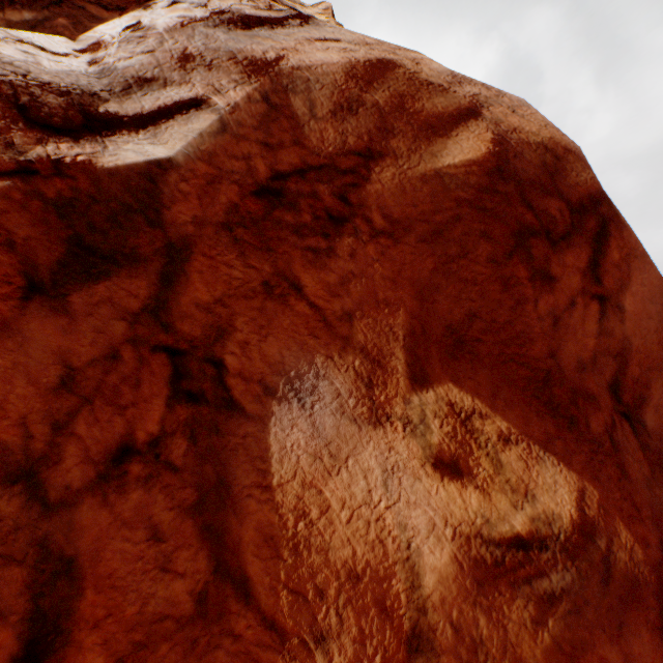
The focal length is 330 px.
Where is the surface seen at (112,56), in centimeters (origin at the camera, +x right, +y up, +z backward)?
(-268, 336, -405)

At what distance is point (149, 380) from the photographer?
256 centimetres

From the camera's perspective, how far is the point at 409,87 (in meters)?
4.38

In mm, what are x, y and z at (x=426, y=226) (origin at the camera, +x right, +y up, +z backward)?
(1095, 1214, -3828)

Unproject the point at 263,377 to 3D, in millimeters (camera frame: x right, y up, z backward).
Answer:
(-596, -405, -2912)

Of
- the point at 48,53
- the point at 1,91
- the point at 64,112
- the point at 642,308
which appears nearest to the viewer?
the point at 1,91

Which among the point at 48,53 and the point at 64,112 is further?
the point at 48,53

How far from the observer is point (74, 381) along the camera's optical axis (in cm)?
231

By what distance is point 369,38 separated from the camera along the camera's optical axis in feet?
16.1

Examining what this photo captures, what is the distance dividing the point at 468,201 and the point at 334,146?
1.73m

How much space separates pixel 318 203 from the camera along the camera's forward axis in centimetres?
368

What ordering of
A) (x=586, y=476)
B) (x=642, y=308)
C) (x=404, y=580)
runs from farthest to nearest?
(x=642, y=308) > (x=586, y=476) > (x=404, y=580)

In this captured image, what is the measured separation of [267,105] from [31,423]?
12.7 ft

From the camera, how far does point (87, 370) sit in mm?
2387

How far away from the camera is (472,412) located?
132 inches

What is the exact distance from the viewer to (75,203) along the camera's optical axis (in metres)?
2.65

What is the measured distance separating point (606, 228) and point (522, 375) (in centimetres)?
250

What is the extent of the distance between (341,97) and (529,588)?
17.8 ft

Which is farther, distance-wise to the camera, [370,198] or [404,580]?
[370,198]

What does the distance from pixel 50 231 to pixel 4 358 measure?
1.01 metres

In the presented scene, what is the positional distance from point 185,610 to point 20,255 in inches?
106

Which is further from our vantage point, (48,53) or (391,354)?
(48,53)

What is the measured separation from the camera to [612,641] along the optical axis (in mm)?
2852
